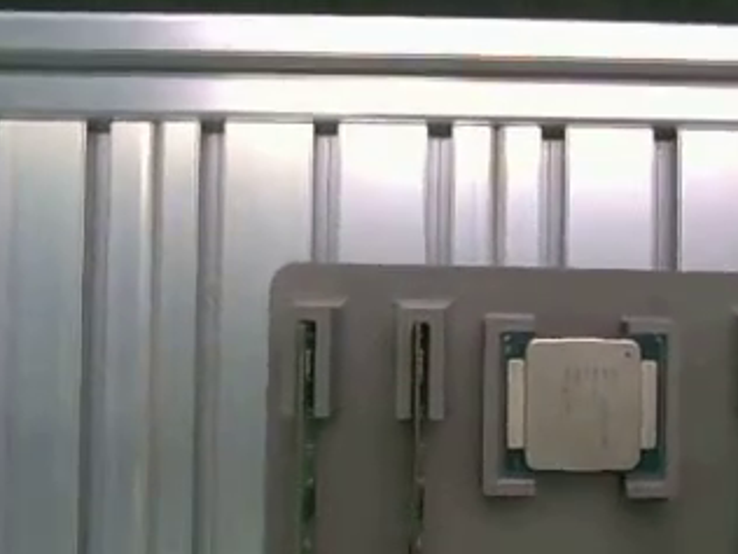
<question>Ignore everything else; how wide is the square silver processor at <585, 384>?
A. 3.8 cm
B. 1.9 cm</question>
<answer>A</answer>
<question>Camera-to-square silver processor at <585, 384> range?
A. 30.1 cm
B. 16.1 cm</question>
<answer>A</answer>
